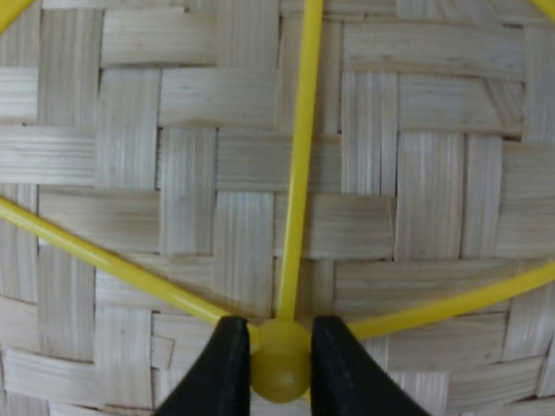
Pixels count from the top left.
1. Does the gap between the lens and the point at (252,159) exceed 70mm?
yes
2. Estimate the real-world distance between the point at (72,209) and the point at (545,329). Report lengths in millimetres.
124
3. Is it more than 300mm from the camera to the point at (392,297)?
no
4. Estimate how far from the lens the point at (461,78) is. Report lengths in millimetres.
133
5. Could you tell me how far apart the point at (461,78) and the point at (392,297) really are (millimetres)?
56
